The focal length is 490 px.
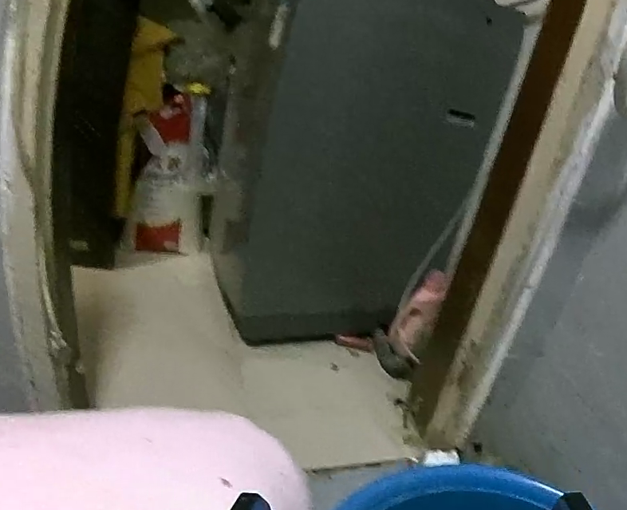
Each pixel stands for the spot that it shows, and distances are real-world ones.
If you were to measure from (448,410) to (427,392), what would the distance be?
0.222ft

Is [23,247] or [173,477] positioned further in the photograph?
[23,247]

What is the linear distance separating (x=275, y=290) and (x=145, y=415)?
0.837m

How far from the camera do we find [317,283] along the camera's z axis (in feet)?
3.614

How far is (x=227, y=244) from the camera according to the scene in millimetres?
1243

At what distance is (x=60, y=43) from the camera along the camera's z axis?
484 mm

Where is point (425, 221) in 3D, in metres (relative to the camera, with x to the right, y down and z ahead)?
(0.250, -0.080, 1.093)

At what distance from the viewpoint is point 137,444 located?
0.218m

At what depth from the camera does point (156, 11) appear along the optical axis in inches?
52.00

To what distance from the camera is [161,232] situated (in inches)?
57.60

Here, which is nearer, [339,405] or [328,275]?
[339,405]

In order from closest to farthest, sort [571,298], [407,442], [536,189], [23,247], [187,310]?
[23,247] < [536,189] < [571,298] < [407,442] < [187,310]

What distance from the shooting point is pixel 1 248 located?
0.517 metres

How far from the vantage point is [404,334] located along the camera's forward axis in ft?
3.693

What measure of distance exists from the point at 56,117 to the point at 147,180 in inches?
35.52

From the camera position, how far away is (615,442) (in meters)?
0.613

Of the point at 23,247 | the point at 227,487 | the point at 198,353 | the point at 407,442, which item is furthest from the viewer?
the point at 198,353

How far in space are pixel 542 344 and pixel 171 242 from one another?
3.644 feet

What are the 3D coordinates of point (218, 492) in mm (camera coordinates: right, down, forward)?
(-45, 101, 195)

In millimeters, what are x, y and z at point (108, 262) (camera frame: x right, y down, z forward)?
(-619, -7, 1394)

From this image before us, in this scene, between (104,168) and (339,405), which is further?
(104,168)

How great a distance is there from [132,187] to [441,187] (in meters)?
0.920

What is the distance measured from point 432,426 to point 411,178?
1.719 feet
